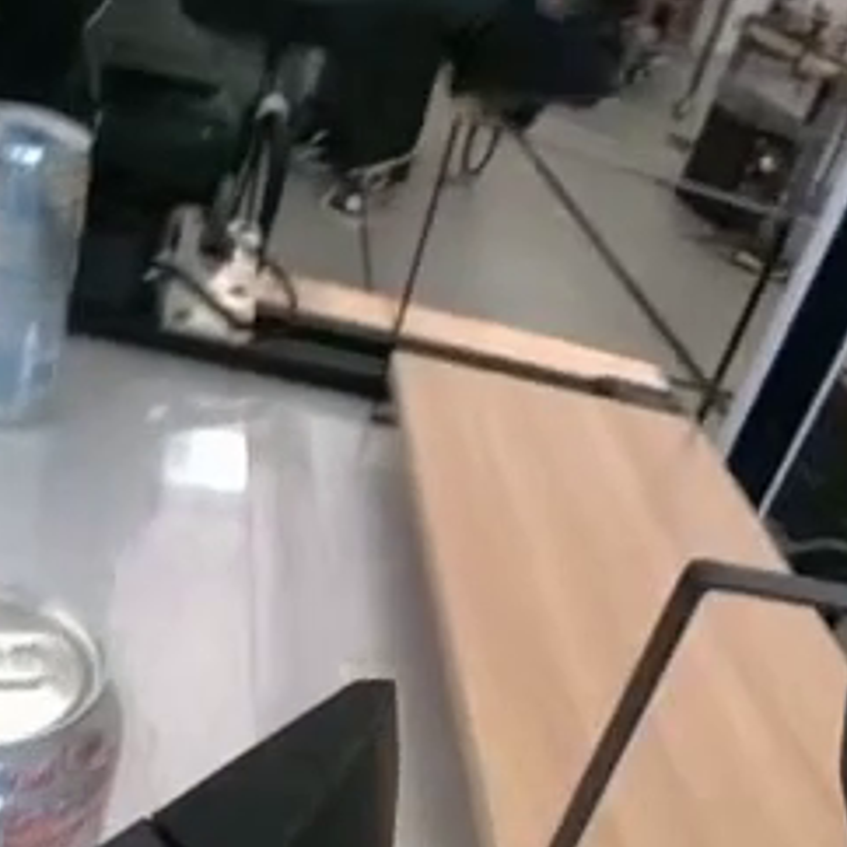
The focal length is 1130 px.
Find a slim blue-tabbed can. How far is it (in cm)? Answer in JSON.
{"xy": [22, 166], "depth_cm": 48.2}
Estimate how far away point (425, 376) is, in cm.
63.6
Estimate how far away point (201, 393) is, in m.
0.63
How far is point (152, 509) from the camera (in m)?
0.53
